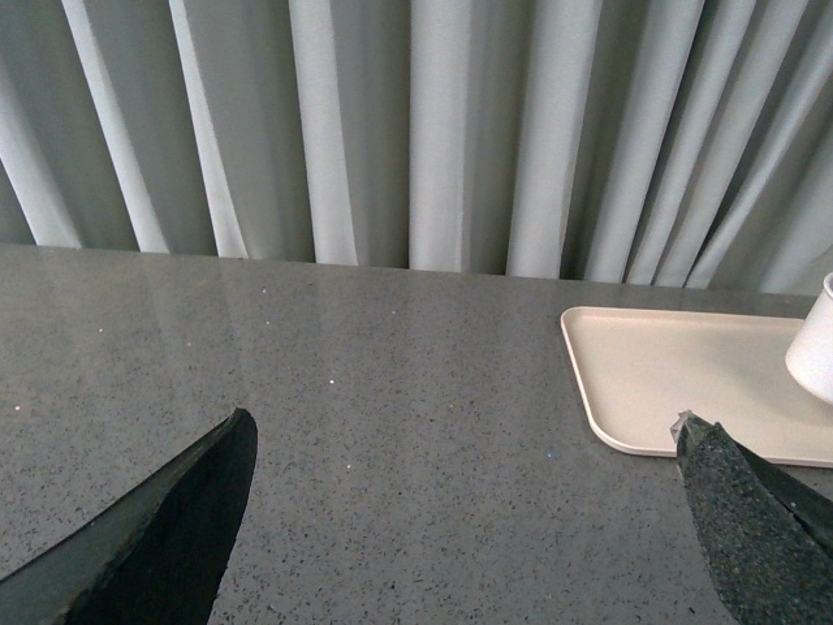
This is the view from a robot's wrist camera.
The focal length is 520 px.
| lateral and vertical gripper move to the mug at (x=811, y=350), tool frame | right: 31.6 centimeters; down: 16.3 centimeters |
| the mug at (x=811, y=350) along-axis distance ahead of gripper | 27.4 centimeters |
